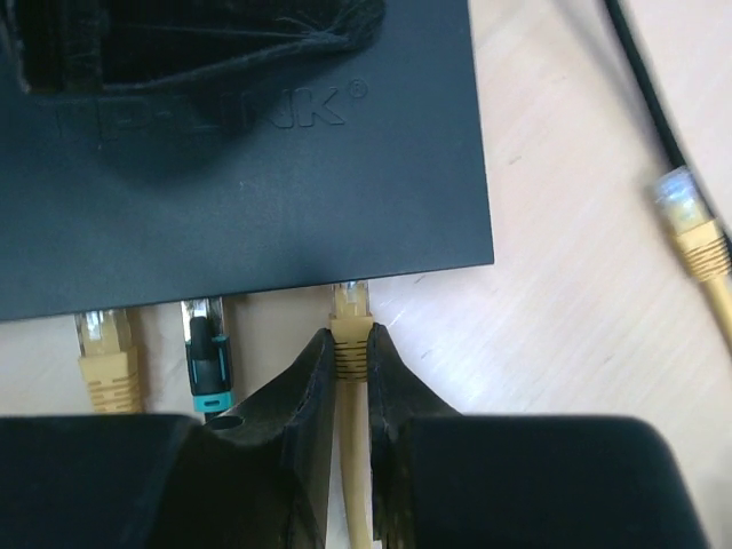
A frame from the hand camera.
Can you measure the surface at column 315, row 145 to the surface at column 490, row 80 (inches)? Number only. Answer: 2.9
Can you measure the surface at column 687, row 466 to the surface at column 595, row 316 (inches)? Number only. Answer: 2.8
Can you measure the surface at column 498, row 323 to the surface at column 709, row 520 (inches)? Number only. Answer: 4.6
From the camera's point of view, is the surface at column 490, row 80 or the surface at column 315, row 145 farther away? Answer: surface at column 490, row 80
How far is the surface at column 687, row 466 from me, looking through this camera (inches)? Number only. Answer: 6.7
What is the depth value of the surface at column 709, row 520 (inches)? Number only. Answer: 6.8
Could you figure out which of the surface at column 498, row 323 and the surface at column 124, row 383 is farther away? Answer: surface at column 498, row 323
